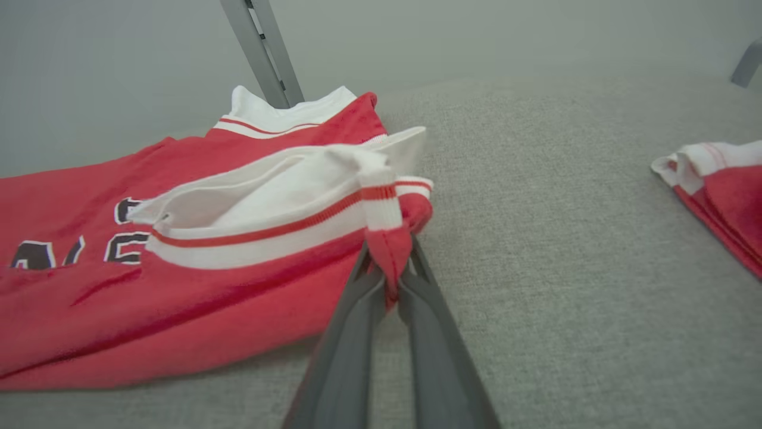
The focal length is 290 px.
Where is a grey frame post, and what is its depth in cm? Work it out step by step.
Position in the image: (262, 53)
Opposite edges: (246, 58), (283, 40)
Size in pixels = √((283 − 246)² + (58 − 40)²) = 41 px
Real size ≈ 8.1 cm
Depth = focal length × real size ÷ size in pixels = 290 × 8.1 ÷ 41 = 57.3 cm
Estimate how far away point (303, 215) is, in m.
0.112
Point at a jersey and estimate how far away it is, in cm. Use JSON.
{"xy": [178, 286], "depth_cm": 13.1}
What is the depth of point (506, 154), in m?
0.192
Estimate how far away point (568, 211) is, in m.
0.151
